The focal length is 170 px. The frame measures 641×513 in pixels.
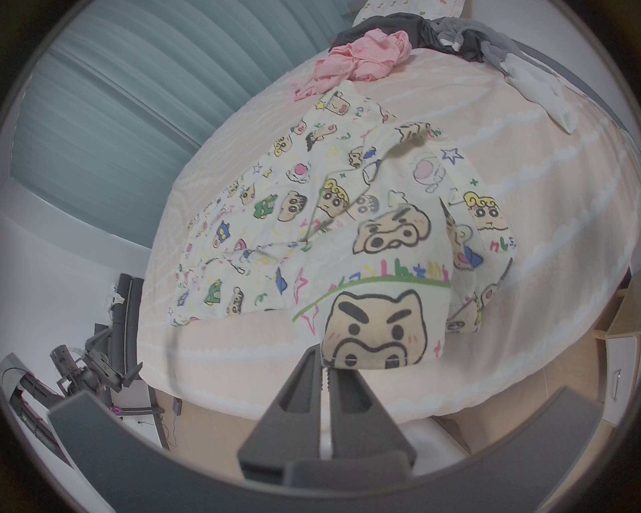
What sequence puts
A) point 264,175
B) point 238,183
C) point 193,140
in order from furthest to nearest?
point 193,140
point 238,183
point 264,175

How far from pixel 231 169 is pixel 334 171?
0.385 meters

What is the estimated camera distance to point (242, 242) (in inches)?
10.64

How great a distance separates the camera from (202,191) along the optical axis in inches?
20.21

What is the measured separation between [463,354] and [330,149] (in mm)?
271

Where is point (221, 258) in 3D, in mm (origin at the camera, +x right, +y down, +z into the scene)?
(-171, 3, 276)

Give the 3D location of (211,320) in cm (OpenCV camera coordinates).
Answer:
(-18.6, 10.9, 25.7)

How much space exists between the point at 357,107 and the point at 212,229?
0.357 meters

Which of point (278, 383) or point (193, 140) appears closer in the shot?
point (278, 383)

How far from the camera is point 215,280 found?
0.864ft

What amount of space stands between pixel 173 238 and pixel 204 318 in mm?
493

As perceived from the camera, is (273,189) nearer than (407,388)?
No

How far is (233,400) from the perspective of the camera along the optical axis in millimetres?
190

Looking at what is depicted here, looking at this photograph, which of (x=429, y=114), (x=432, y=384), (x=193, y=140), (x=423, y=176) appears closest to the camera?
(x=432, y=384)

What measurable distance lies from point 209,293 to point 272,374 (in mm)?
168

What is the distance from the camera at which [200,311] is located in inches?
9.76

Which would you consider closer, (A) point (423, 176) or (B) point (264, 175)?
(A) point (423, 176)

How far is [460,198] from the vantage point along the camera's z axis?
133 millimetres

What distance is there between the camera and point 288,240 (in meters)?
0.209

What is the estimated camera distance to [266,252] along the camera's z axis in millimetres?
214

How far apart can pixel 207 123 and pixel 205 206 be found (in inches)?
48.21

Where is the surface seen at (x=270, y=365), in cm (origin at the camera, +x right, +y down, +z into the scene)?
(-5.8, 12.7, 17.8)

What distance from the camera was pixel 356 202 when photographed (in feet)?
0.626
